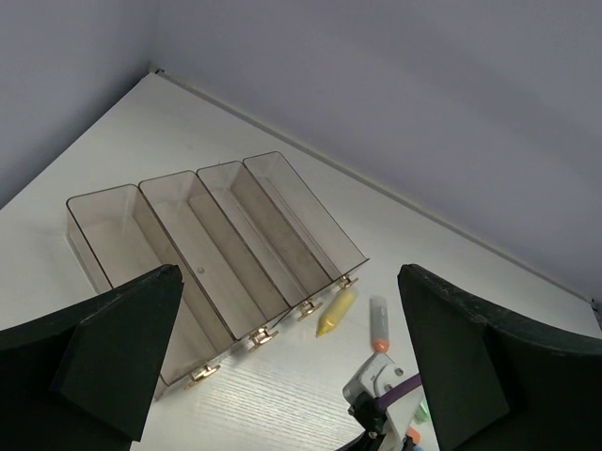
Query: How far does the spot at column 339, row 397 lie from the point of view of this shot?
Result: approx. 45.6 cm
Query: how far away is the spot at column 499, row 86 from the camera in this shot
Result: approx. 60.2 cm
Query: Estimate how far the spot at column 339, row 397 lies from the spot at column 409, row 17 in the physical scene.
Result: approx. 55.5 cm
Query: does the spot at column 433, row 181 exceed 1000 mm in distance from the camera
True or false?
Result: false
